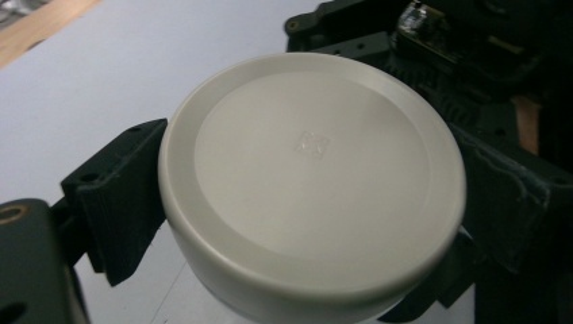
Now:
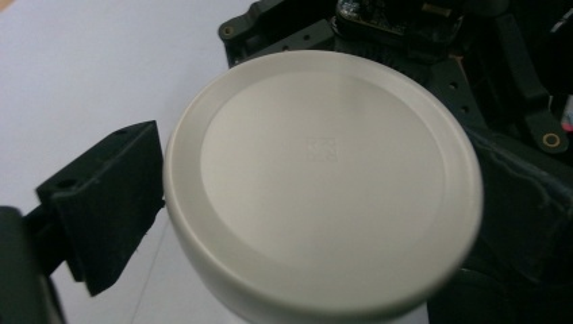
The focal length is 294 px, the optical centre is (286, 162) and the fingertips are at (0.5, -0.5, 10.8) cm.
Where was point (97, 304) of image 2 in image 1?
[117, 294]
